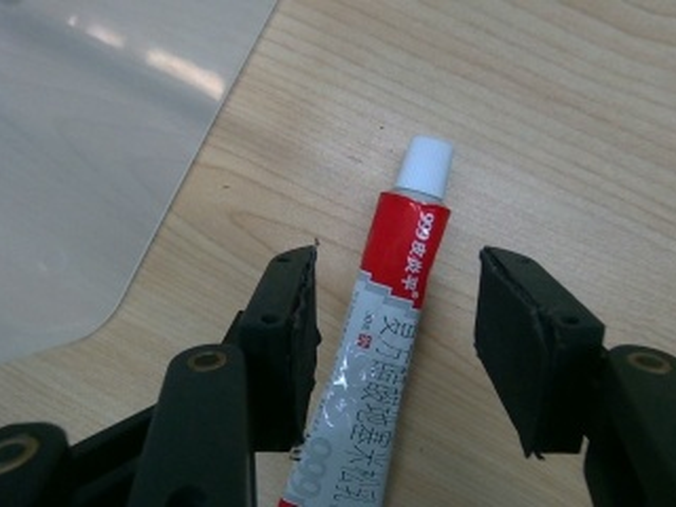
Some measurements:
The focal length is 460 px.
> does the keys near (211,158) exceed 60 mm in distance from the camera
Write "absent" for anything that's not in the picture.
absent
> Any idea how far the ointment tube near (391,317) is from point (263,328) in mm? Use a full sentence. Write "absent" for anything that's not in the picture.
The segment joining the ointment tube near (391,317) and point (263,328) has a length of 63 mm.
